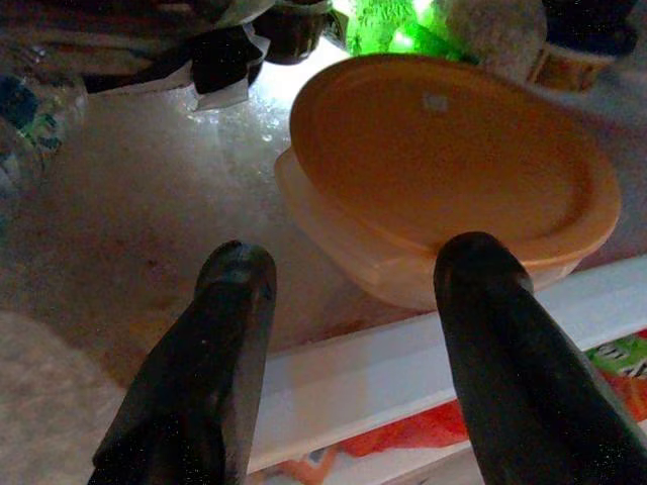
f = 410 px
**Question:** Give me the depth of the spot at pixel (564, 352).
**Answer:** 2.4in.

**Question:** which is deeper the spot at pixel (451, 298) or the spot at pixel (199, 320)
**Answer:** The spot at pixel (451, 298).

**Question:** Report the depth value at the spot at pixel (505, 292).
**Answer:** 2.9in.

